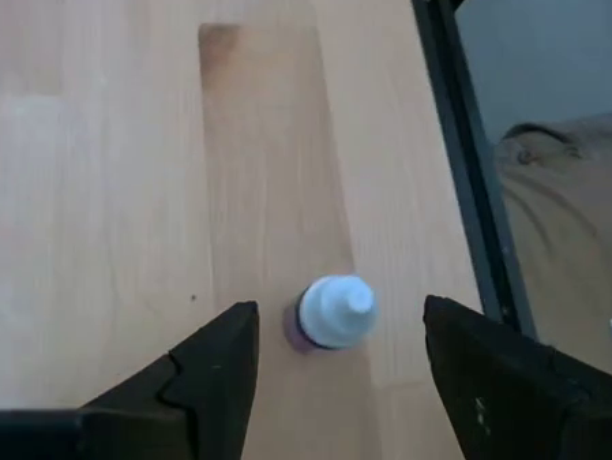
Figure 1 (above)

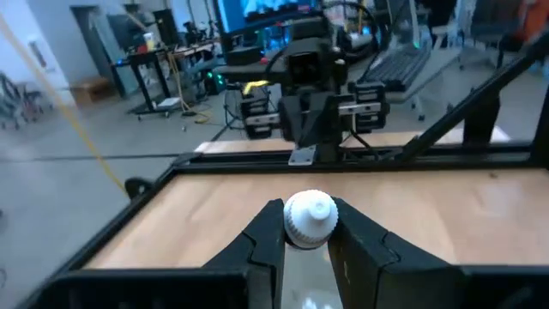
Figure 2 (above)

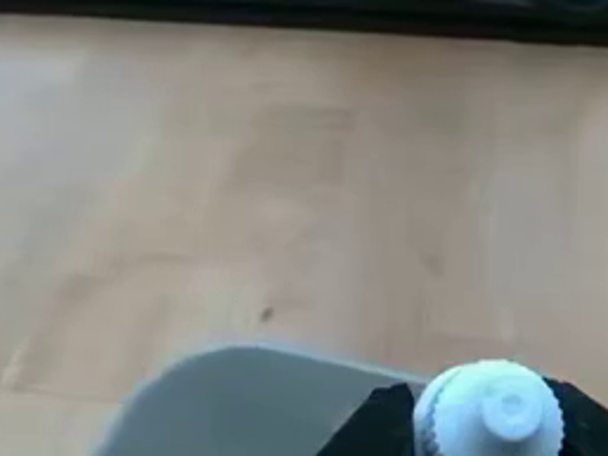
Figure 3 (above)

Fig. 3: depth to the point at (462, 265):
27.4 centimetres
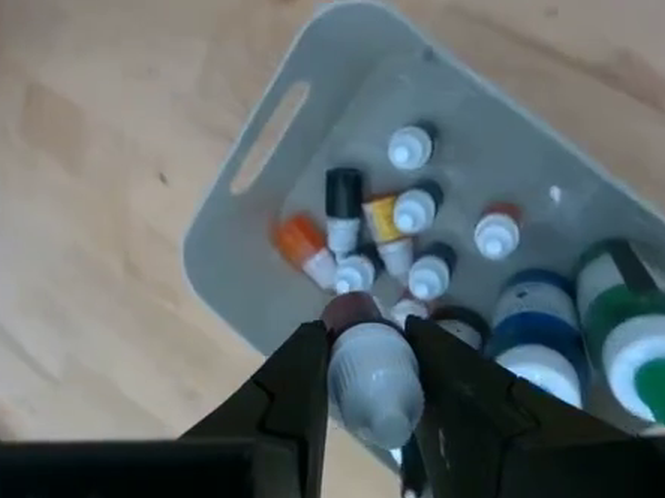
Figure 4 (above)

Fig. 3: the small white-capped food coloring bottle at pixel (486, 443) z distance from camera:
7.9 centimetres
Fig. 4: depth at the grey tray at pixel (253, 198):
22.5 centimetres
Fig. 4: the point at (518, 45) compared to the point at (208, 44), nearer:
the point at (518, 45)
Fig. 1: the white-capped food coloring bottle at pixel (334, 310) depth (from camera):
10.7 centimetres
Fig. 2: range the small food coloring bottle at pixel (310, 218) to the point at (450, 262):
35.8 centimetres
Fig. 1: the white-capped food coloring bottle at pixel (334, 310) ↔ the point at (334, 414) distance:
4.6 centimetres
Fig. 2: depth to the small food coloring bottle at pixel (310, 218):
7.5 centimetres
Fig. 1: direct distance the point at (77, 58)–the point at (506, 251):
16.9 centimetres
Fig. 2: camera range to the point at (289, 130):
35.2 centimetres
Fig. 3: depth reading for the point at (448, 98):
34.8 centimetres
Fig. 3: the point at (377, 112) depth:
34.4 centimetres
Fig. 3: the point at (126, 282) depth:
28.3 centimetres
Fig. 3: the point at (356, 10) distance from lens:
39.0 centimetres
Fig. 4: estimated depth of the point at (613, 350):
14.1 centimetres
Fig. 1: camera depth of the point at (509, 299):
16.0 centimetres
